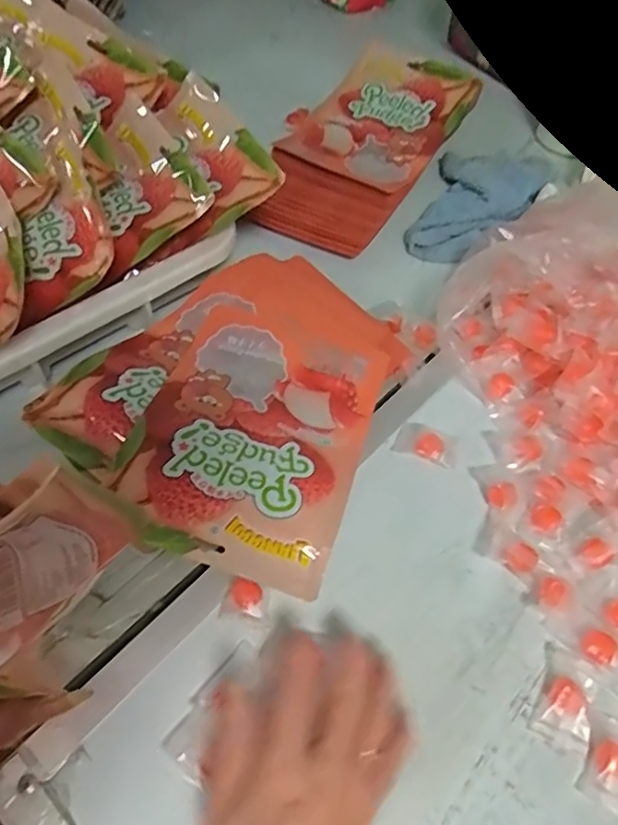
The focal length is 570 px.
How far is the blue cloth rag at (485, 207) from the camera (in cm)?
61.3
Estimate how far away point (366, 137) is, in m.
0.62
